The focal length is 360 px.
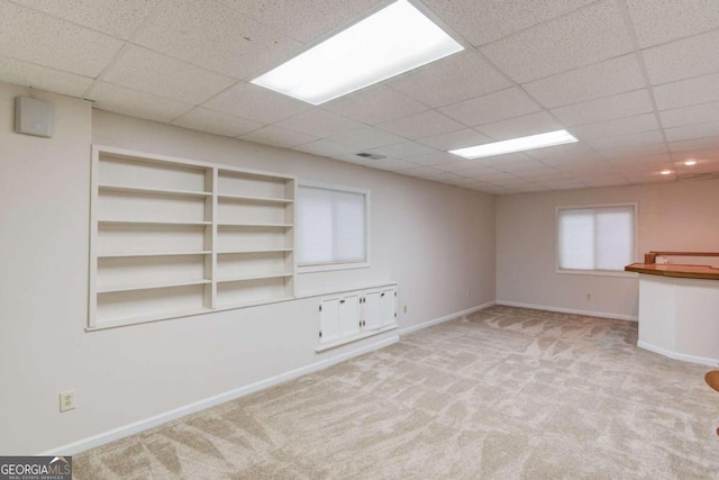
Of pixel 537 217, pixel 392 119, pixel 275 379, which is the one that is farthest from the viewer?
pixel 537 217

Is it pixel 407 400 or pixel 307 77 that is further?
pixel 407 400

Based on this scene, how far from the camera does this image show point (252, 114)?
9.15 ft

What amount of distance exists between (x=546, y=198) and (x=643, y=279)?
2.73m

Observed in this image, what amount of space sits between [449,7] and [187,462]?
296 centimetres

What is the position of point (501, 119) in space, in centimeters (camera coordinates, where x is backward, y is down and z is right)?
(-292, -98, 115)

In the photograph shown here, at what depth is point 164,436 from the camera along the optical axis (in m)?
2.64

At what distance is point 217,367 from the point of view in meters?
3.19

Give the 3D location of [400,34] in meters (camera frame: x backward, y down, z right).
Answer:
(-1.83, -1.05, 0.21)

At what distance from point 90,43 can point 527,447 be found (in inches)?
139

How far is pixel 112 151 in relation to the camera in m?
2.62

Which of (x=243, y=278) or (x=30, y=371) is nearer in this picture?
(x=30, y=371)

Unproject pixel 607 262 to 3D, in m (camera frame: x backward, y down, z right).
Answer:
(-6.58, 0.41, 4.54)

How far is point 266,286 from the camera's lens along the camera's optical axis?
376 cm

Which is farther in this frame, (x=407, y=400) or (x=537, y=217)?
(x=537, y=217)

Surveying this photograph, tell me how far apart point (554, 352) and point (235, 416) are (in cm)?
383

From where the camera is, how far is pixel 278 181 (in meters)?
3.86

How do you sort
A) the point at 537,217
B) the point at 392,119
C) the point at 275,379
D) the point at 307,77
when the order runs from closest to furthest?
the point at 307,77 < the point at 392,119 < the point at 275,379 < the point at 537,217

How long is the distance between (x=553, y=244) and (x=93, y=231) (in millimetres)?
7355

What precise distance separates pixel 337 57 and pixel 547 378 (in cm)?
362

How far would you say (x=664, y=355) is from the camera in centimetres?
435

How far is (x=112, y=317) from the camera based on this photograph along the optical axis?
277 centimetres

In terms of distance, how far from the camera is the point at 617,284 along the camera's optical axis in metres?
6.45
